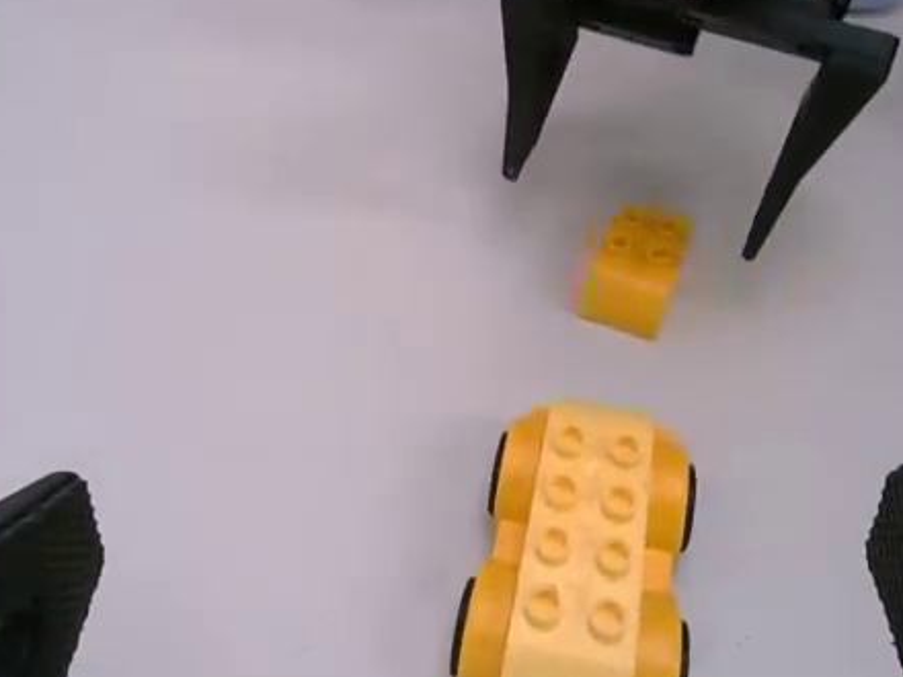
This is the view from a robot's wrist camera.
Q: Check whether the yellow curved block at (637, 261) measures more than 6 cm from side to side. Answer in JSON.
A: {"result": false}
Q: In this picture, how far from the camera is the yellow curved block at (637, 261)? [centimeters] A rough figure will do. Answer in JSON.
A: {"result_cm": 31}
